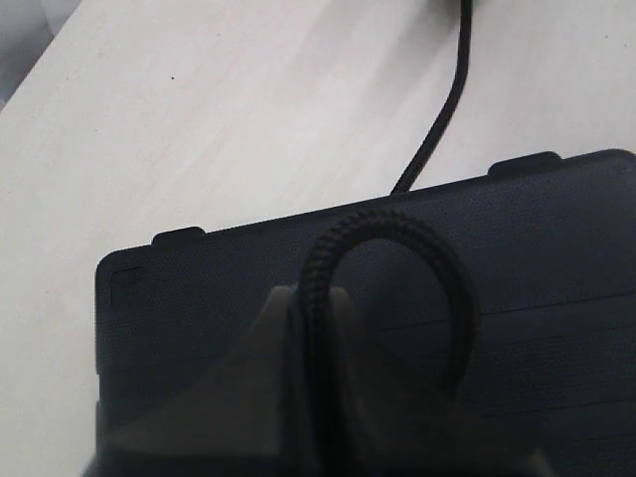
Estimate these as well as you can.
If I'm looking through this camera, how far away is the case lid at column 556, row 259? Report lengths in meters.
0.203 m
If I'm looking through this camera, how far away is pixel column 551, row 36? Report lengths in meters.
0.297 m
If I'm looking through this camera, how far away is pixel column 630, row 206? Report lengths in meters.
0.201 m
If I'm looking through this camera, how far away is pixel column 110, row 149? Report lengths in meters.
0.353 m
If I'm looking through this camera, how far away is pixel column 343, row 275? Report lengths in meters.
0.227 m
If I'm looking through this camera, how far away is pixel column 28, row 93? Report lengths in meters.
0.387 m
